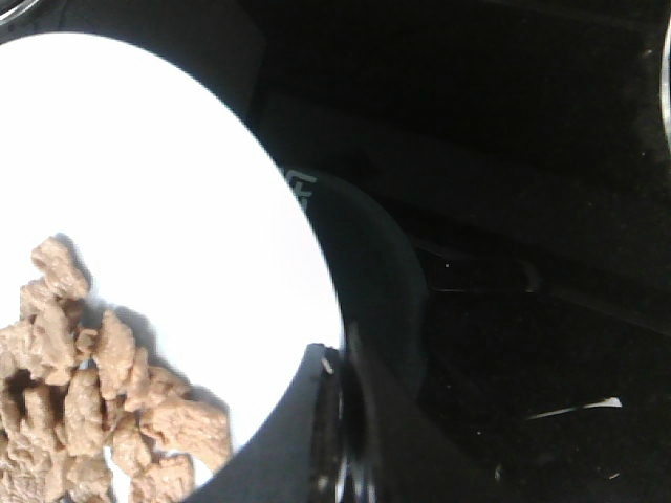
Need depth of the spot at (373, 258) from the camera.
7.6 inches

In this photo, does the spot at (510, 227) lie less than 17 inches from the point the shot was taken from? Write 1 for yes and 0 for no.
1

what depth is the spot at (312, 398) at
3.4 inches

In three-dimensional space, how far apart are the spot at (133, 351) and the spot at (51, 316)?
1.2 inches

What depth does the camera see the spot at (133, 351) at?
6.8 inches

